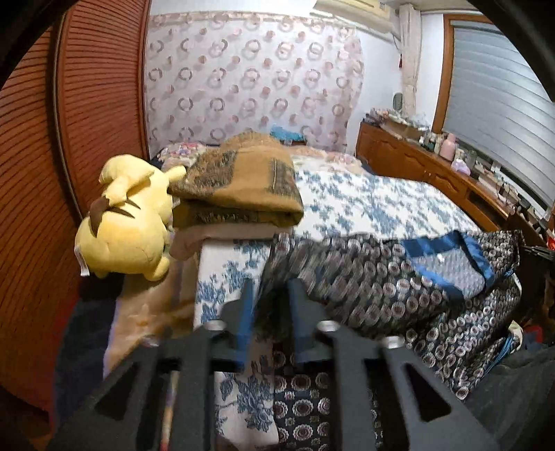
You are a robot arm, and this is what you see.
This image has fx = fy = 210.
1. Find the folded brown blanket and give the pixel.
(239, 187)
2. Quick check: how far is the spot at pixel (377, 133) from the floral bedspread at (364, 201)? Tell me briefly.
It's about 1.991 m.
